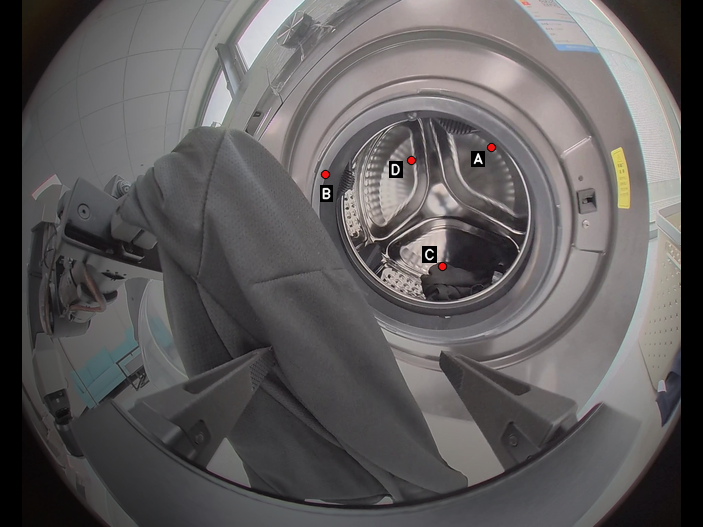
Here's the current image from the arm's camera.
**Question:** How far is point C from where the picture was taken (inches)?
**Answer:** The depth is 14.0 inches.

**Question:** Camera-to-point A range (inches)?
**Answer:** Its depth is about 11.6 inches.

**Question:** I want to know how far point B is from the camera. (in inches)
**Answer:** Approximately 8.9 inches.

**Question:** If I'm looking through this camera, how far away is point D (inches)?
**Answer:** Point D sits about 16.1 inches away.

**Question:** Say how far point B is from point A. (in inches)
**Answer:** 15.1 inches

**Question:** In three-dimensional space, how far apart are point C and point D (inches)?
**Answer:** ~11.1 inches

